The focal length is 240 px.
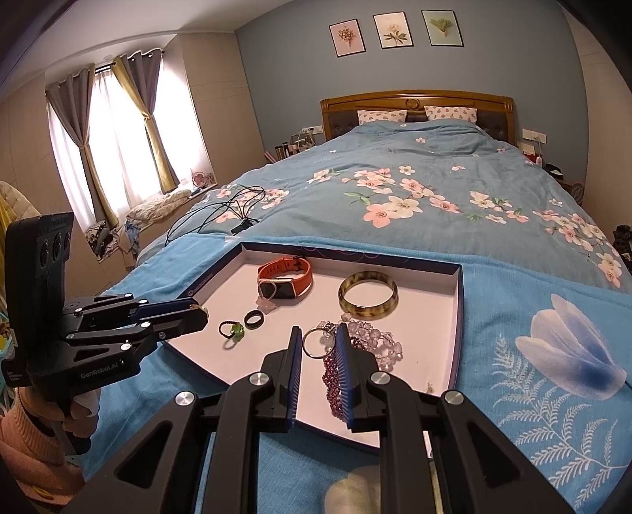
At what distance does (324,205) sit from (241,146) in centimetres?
240.7

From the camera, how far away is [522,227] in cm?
43.2

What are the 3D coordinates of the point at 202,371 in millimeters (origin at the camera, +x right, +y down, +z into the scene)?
(-105, 89, 190)

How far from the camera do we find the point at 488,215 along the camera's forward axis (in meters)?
0.508

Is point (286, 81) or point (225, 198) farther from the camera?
point (286, 81)

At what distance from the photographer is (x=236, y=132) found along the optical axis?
2301 mm

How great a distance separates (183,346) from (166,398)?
6.9 cm

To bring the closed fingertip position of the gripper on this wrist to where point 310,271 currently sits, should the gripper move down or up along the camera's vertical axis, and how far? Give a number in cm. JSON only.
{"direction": "up", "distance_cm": 4.0}

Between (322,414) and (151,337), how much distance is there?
5.26 inches

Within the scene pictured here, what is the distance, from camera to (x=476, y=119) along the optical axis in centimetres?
128.8

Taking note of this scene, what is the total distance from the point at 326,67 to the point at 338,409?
8.622 feet

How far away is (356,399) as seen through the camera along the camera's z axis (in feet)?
0.238

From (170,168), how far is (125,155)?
0.538 metres

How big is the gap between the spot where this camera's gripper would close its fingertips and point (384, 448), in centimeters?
7.8

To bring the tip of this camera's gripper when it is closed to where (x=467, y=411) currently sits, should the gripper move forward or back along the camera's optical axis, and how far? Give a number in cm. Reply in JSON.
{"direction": "back", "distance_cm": 7.3}

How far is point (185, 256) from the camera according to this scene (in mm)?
427

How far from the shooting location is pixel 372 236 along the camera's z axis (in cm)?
47.3

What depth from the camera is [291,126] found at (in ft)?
7.723

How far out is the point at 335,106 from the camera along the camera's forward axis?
1.930 metres

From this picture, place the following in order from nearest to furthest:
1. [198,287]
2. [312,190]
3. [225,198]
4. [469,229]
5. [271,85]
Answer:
1. [198,287]
2. [469,229]
3. [312,190]
4. [225,198]
5. [271,85]

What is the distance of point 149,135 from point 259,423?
275.8 cm

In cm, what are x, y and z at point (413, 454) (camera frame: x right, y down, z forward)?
(2.4, 4.5, 4.5)

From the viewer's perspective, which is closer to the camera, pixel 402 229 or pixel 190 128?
pixel 402 229

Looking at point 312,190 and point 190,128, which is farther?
point 190,128

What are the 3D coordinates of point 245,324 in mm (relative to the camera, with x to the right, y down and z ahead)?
(-79, 55, 253)

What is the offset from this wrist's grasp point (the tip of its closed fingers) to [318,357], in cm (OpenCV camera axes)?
(0.0, 3.6, 7.3)

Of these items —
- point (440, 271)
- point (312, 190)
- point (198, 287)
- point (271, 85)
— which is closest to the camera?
point (440, 271)
